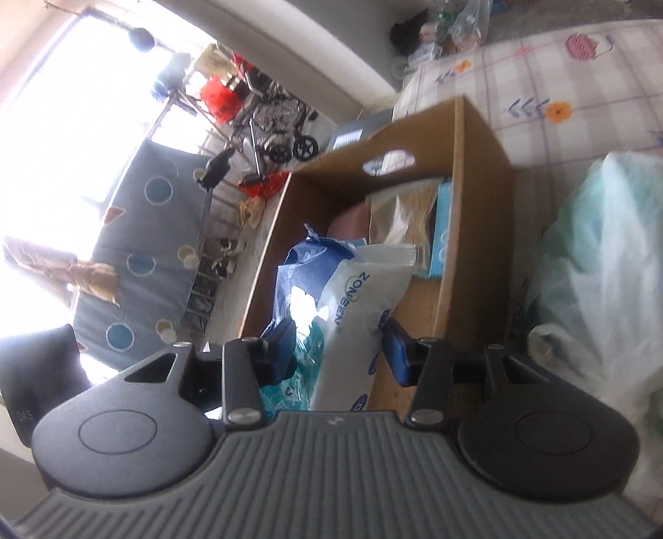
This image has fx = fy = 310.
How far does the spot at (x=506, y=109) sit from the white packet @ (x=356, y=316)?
Approximately 413 mm.

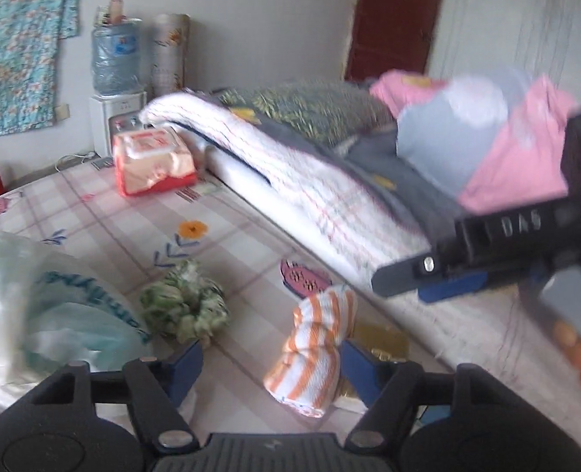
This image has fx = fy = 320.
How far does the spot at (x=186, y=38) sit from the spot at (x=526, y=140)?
Approximately 1781 mm.

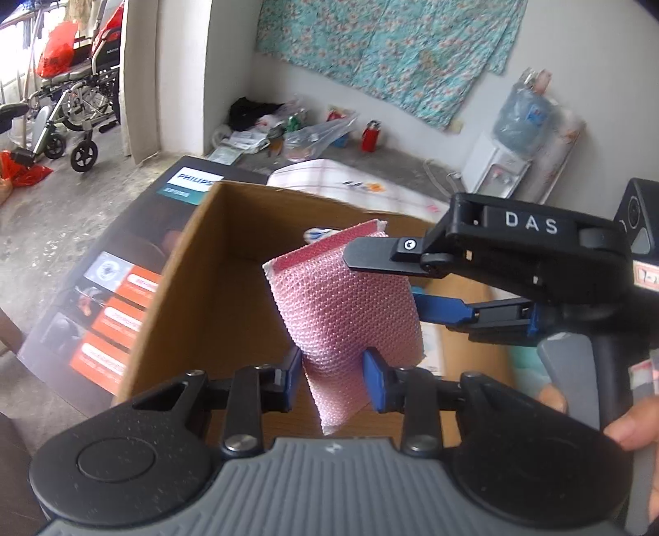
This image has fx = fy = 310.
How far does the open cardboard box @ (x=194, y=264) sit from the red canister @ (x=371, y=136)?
Approximately 1597 mm.

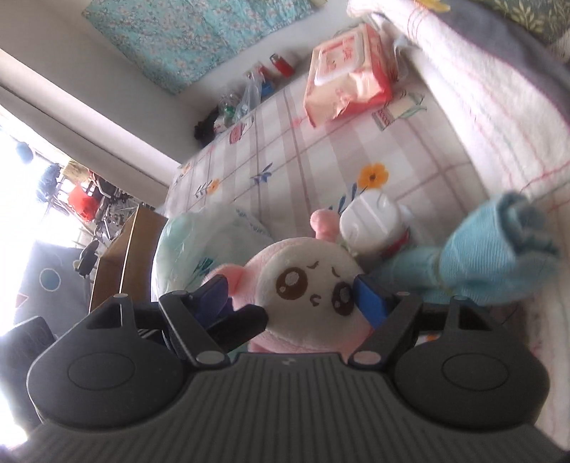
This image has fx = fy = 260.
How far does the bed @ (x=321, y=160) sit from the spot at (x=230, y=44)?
Approximately 1739 mm.

